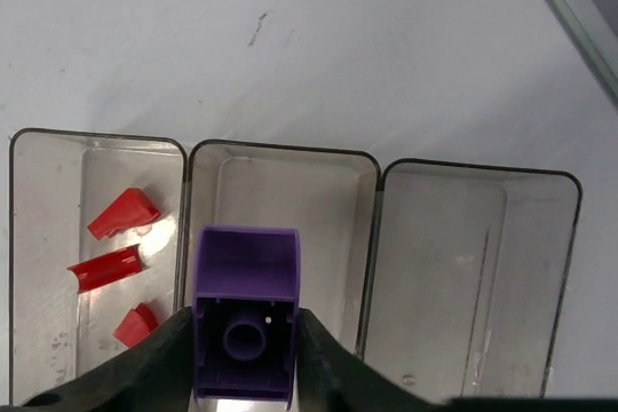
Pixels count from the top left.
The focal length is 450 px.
Along the approach vector, what's the offset from the TCP to the light purple lego near column 247, row 266?

Something like 0.5 inches.

